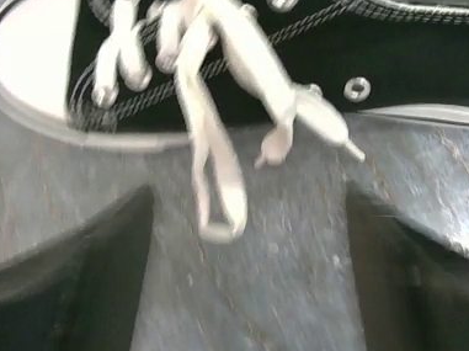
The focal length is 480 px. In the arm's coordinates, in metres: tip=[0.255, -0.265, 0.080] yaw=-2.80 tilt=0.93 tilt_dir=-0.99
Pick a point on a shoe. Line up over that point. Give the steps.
Shoe: at (312, 30)
Where the gripper would land: (300, 179)
Error right in the picture ~ 0.016 m
Error up in the picture ~ 0.055 m
Picture right, in the arm's axes = (cos(yaw), sin(yaw)) = (cos(-2.80), sin(-2.80)) = (-0.942, -0.335)
Picture up, in the arm's axes = (-sin(yaw), cos(yaw)) = (0.335, -0.942)
Move = error right * picture right + error up * picture up = 0.016 * (-0.942, -0.335) + 0.055 * (0.335, -0.942) = (0.003, -0.057) m
Goal = tip + move = (0.255, -0.265) + (0.003, -0.057) = (0.258, -0.322) m
Length of the move = sqrt(0.003**2 + (-0.057)**2) = 0.057 m
Already lined up (within 0.02 m)? 0.057 >= 0.02, so no
